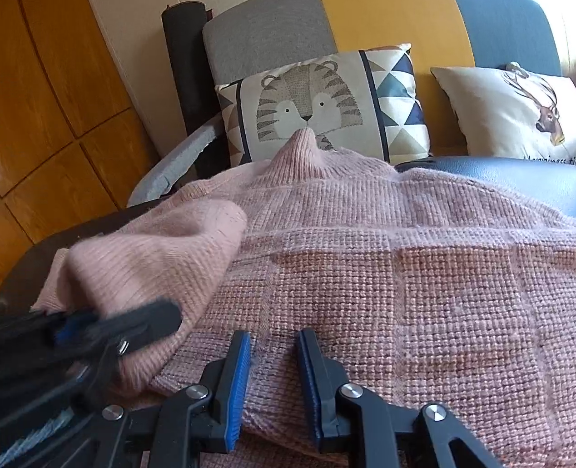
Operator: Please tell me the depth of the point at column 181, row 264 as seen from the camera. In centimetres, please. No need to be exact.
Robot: 14cm
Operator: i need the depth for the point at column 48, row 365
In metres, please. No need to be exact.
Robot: 0.06m
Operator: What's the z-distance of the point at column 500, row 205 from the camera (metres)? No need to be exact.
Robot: 0.14m
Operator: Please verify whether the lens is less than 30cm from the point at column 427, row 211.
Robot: yes
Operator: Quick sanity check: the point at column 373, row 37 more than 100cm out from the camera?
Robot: no
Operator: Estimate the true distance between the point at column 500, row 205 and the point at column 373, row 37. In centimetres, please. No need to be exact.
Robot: 65cm
